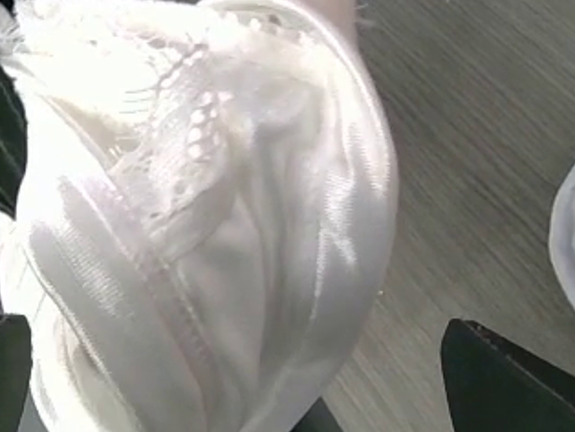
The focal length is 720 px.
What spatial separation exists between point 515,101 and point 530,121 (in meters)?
0.012

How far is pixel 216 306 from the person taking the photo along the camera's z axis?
0.345 ft

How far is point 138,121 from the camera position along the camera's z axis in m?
0.104

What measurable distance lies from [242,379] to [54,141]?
4.8 centimetres

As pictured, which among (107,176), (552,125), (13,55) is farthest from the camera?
(552,125)

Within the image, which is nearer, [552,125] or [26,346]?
[26,346]

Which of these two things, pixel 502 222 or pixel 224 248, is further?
pixel 502 222

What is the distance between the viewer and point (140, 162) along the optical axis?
10.1 cm

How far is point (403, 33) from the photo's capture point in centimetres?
36.0

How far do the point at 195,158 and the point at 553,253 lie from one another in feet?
0.720

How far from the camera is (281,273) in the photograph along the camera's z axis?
11.1cm

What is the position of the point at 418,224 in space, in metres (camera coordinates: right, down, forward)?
(0.060, 0.004, 0.338)

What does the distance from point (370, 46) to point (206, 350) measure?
0.290m

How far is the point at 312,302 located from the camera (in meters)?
0.115

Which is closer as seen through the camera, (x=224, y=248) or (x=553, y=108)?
(x=224, y=248)

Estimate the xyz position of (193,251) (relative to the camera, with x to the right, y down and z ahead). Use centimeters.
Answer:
(-1.3, 0.5, 10.1)

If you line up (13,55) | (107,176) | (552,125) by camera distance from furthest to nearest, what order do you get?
(552,125)
(13,55)
(107,176)

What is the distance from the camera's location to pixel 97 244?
9.8 cm

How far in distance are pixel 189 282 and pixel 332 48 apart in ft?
0.131

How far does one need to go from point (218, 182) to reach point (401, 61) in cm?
27.4

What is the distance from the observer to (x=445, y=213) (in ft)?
1.083

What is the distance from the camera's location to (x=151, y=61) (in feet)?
0.357

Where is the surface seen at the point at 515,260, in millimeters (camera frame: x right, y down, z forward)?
(95, 19, 306)
